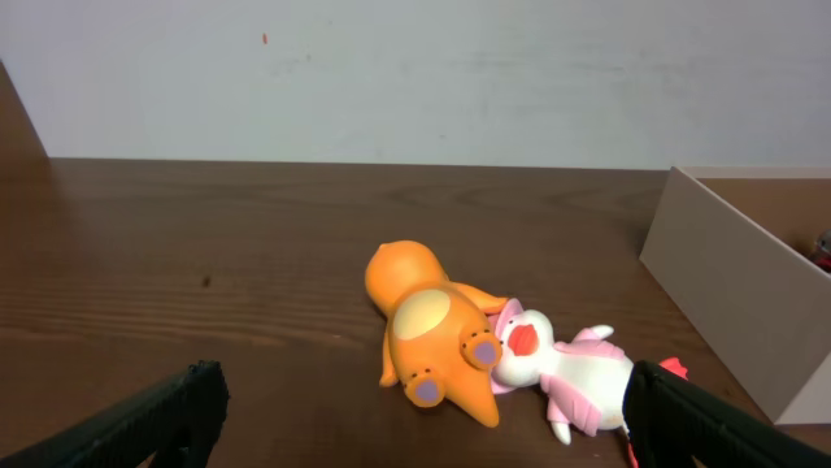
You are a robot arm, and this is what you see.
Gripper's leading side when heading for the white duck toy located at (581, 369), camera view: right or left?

Right.

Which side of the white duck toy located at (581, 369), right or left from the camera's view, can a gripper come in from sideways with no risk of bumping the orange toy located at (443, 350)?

Right.

